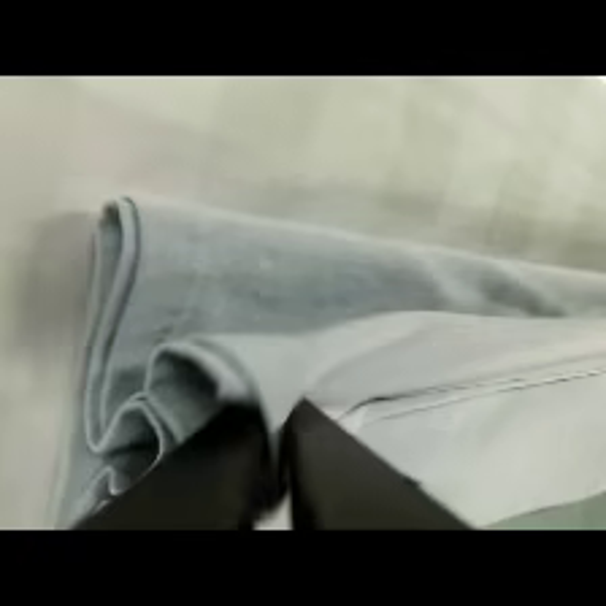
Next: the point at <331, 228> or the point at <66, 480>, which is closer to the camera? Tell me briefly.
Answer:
The closer one is the point at <66, 480>.
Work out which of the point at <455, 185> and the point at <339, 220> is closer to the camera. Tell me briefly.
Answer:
the point at <339, 220>
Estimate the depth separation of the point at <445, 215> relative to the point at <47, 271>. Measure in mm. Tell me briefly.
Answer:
That's about 102 mm.
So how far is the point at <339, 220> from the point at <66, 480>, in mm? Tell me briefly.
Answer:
Looks like 121 mm.
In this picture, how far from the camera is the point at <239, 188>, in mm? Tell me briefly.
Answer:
Estimated at 195 mm.
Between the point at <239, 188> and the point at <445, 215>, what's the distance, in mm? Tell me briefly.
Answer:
Just about 106 mm.
